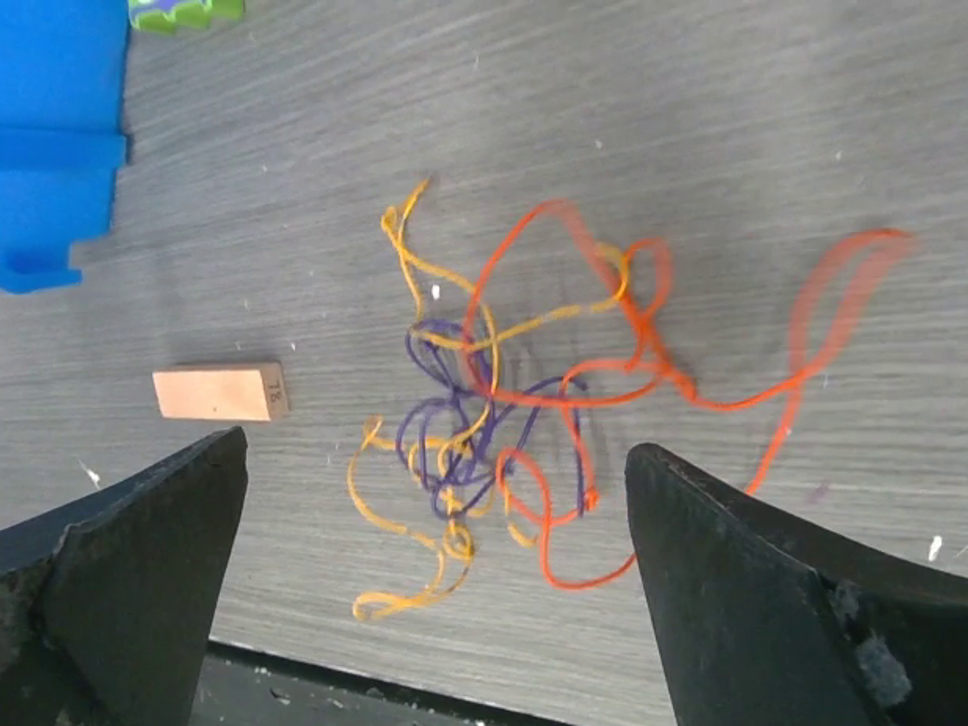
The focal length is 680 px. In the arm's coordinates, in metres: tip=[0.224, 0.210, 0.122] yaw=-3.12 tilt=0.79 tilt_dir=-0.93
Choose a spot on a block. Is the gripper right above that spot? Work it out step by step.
Block: pixel (209, 392)
Spot straight below the gripper: (596, 355)
Offset right in the image ≈ -0.182 m
Offset up in the image ≈ -0.036 m
Image right, in the arm's axes = (cos(yaw), sin(yaw)) = (cos(-3.12), sin(-3.12)) = (-1.000, -0.022)
Image up, in the arm's axes = (-sin(yaw), cos(yaw)) = (0.022, -1.000)
Move = offset right × image right + offset up × image up = -0.182 × (-1.000, -0.022) + (-0.036) × (0.022, -1.000) = (0.181, 0.040) m
New position = tip + move = (0.224, 0.210) + (0.181, 0.040) = (0.405, 0.250) m
Distance to move = √(0.181² + 0.040²) = 0.185 m
Lined up (within 0.02 m)? 0.185 ≥ 0.02, so no
